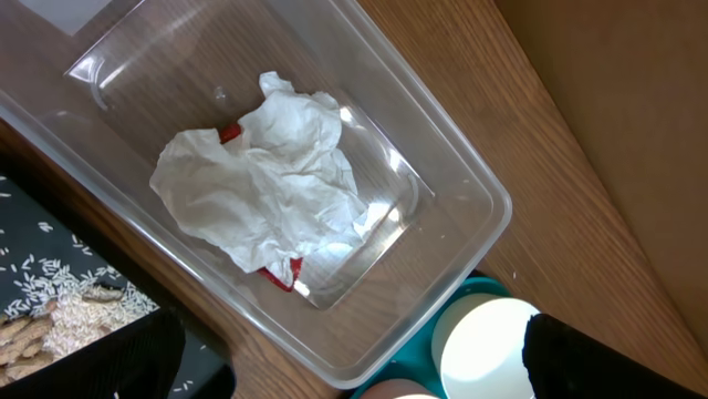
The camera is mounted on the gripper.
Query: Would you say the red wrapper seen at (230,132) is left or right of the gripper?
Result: Left
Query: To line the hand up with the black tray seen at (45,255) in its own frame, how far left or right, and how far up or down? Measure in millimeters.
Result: Left: 240 mm, down: 88 mm
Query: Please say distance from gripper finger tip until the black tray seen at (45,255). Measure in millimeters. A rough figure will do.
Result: 301 mm
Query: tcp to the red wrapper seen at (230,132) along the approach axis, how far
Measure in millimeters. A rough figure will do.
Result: 199 mm
